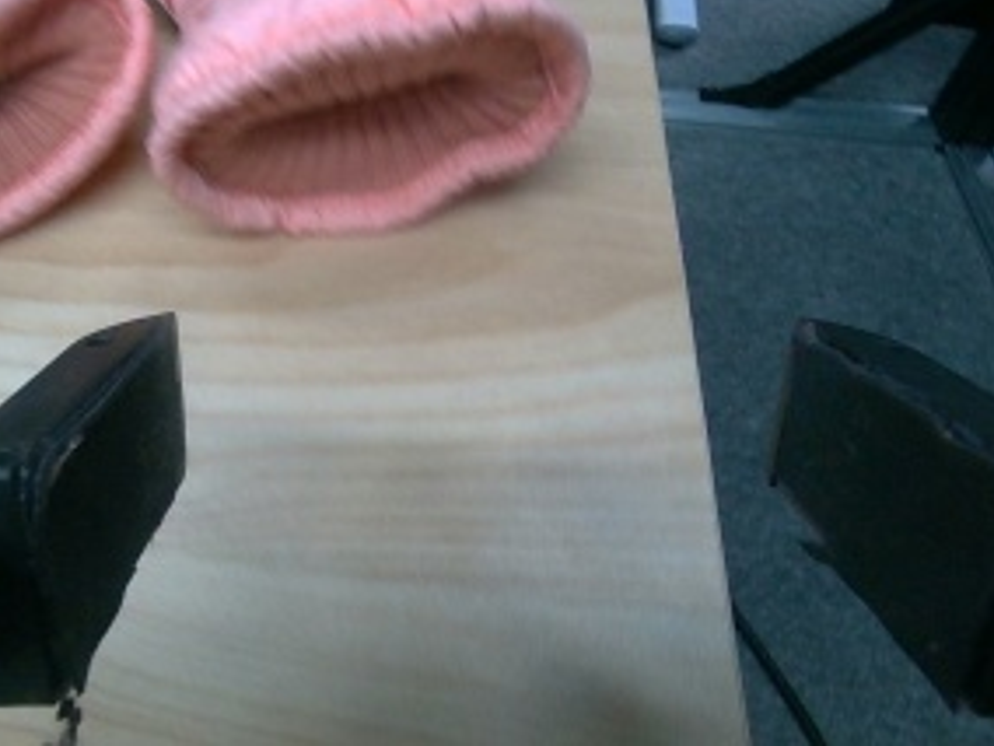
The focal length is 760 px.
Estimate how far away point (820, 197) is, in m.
1.061
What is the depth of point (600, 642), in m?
0.129
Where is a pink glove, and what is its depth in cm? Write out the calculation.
Location: (372, 82)
Opposite edges: (162, 68), (586, 68)
Span in pixels = 586 − 162 = 424 px
True span ≈ 9.2 cm
Distance = focal length × true span / span in pixels = 760 × 9.2 / 424 = 16.5 cm
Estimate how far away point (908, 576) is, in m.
0.073
